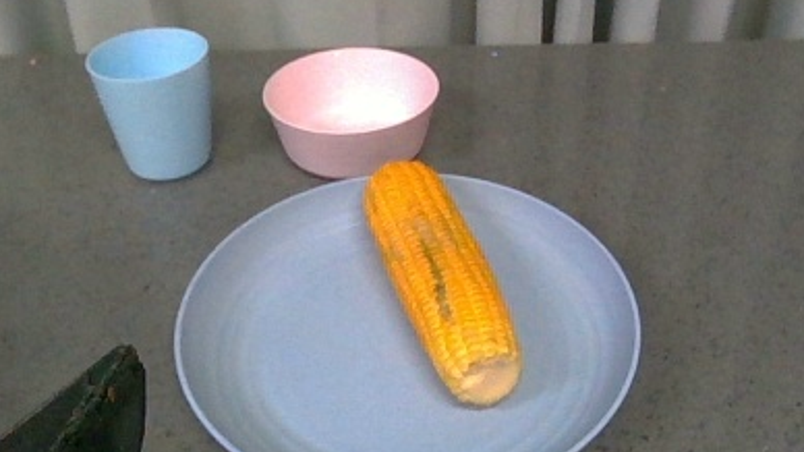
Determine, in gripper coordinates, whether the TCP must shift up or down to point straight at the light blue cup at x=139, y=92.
down

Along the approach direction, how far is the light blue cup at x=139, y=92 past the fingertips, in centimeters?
38cm

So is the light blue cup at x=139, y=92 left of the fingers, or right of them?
left

